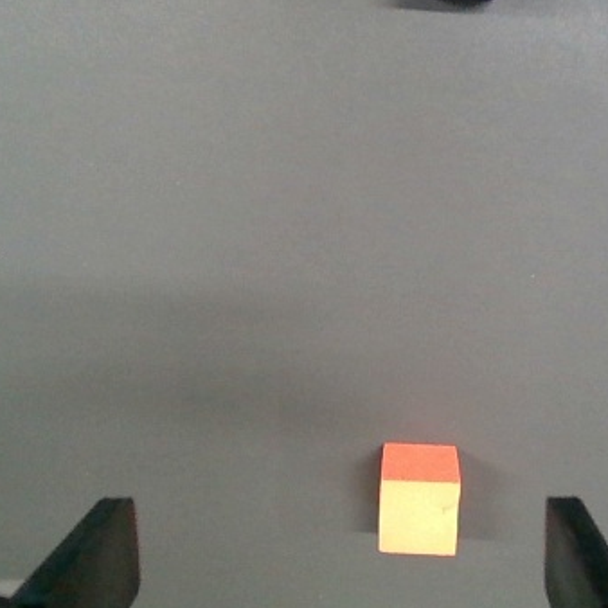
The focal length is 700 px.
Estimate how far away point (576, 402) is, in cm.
56.0
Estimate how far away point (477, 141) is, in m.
0.517
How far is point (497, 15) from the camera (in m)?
0.496
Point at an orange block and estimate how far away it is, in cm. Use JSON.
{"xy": [418, 472], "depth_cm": 53.5}
